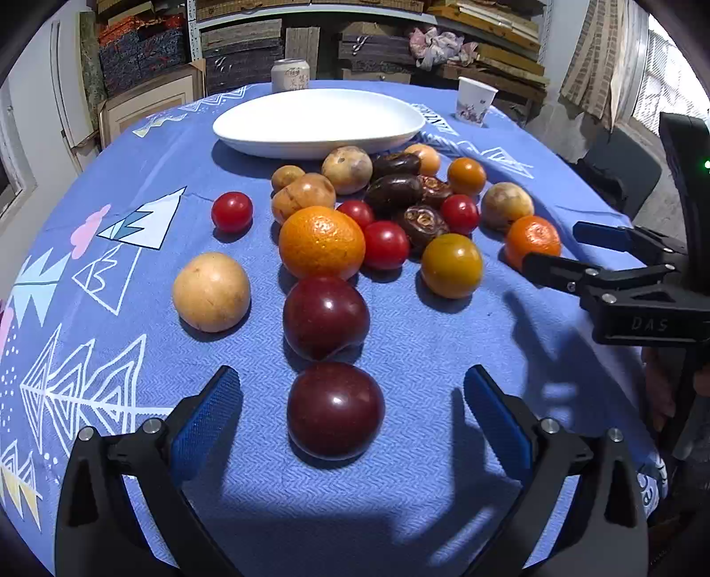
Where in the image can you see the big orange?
[322, 242]

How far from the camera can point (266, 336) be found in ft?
0.457

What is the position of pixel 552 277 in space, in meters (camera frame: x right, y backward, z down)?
(0.107, -0.115, -0.008)

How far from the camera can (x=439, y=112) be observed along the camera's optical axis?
405 millimetres

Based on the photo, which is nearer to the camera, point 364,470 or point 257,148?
point 364,470

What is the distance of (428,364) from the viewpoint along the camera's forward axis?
5.24 inches

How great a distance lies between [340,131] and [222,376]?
0.300 meters

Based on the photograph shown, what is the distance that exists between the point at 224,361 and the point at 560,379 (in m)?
0.197

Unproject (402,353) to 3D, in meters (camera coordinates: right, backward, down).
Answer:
(0.027, -0.137, 0.031)

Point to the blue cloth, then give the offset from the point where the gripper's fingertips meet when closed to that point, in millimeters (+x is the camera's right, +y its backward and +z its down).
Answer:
(422, 355), offset (38, -5, -2)

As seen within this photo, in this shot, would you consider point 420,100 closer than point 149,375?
No

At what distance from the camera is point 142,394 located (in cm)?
11.0

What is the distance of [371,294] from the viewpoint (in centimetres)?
15.9

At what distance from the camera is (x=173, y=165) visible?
254 mm

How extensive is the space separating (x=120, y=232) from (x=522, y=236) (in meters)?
0.337

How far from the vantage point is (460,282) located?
0.461 ft

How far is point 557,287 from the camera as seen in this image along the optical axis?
0.372 ft

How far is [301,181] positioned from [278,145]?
0.075 m
